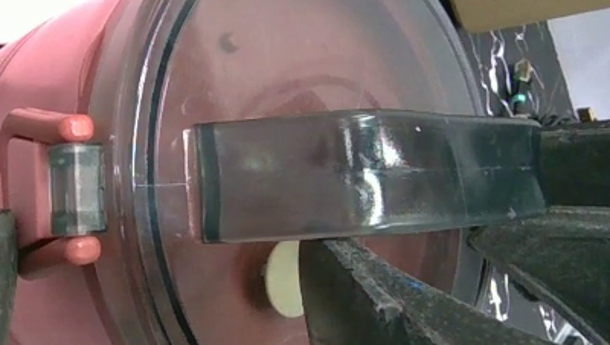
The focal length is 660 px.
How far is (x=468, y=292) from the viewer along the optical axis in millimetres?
214

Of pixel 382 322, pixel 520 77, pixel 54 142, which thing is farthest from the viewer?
pixel 520 77

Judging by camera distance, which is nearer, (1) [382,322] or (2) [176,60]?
(1) [382,322]

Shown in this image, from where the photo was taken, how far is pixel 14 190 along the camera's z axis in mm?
135

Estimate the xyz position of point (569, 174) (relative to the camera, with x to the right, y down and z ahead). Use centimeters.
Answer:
(8.5, 0.0, 24.0)

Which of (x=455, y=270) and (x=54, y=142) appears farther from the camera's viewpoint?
(x=455, y=270)

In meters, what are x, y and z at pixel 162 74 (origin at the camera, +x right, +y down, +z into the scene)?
(-0.029, -0.020, 0.130)

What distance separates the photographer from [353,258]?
0.391 ft

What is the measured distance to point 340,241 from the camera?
0.129 m

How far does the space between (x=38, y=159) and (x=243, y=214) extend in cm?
4.3

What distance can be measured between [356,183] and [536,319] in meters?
0.577

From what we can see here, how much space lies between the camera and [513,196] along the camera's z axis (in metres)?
0.170

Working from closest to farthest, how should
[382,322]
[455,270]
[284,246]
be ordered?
[382,322] → [284,246] → [455,270]

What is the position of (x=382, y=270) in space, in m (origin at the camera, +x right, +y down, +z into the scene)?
(0.012, 0.016, 0.114)

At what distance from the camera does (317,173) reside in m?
0.127

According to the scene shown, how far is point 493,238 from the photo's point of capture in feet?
0.666

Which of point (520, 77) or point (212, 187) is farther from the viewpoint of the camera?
point (520, 77)

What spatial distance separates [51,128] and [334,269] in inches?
2.40

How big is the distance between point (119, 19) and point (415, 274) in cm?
11.7

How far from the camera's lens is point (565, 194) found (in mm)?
244

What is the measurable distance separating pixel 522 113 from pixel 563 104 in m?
0.127

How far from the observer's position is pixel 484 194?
0.159m

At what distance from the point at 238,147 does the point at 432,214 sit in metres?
0.042
